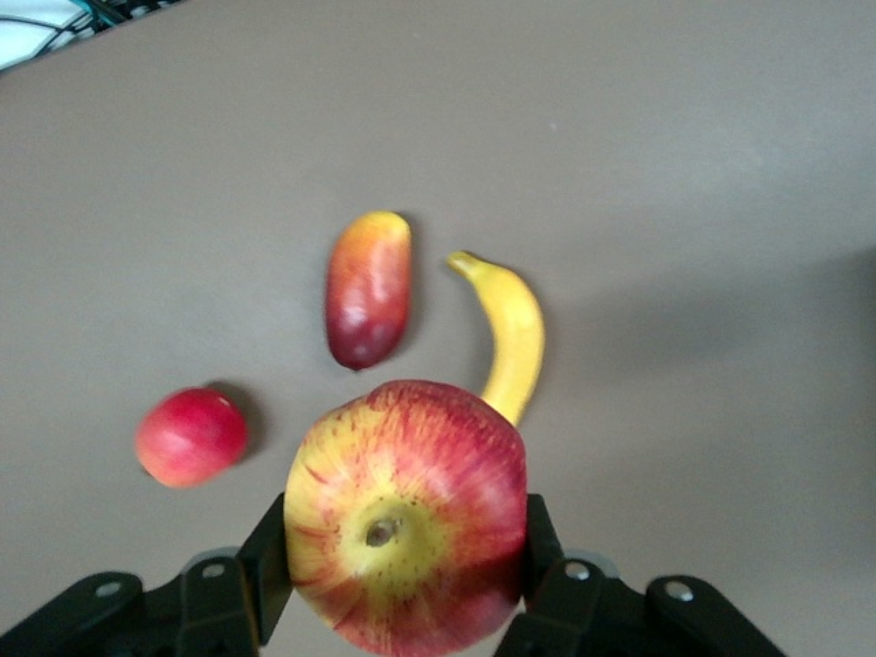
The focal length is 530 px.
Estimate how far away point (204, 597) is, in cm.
10.3
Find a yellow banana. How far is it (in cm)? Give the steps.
Position in the image: (509, 304)
Edges: (487, 261), (525, 409)
Size in pixels = √((525 − 487)² + (409 − 261)²) = 153 px
Real size ≈ 11.6 cm
Distance = focal length × real size ÷ size in pixels = 530 × 11.6 ÷ 153 = 40.2 cm
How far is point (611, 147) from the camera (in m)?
0.41
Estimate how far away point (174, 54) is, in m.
0.42
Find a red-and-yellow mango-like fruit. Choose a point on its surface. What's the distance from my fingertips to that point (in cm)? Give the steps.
Where the fingertips would meet: at (409, 534), depth ≈ 16.4 cm
Red-and-yellow mango-like fruit: at (370, 263), depth ≈ 38.1 cm
Ahead = object depth − fingertip depth = 38.1 − 16.4 = 21.7 cm
Right of the fingertips ≈ -4.1 cm
Down from the fingertips ≈ -11.3 cm
Distance = √(ahead² + right² + down²) = √(21.7² + (-4.1)² + (-11.3)²) = 24.8 cm
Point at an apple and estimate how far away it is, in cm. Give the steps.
Position in the image: (405, 509)
Edges: (285, 518), (524, 518)
Size in pixels = 524 − 285 = 239 px
Real size ≈ 6.0 cm
Distance = focal length × real size ÷ size in pixels = 530 × 6.0 ÷ 239 = 13.3 cm
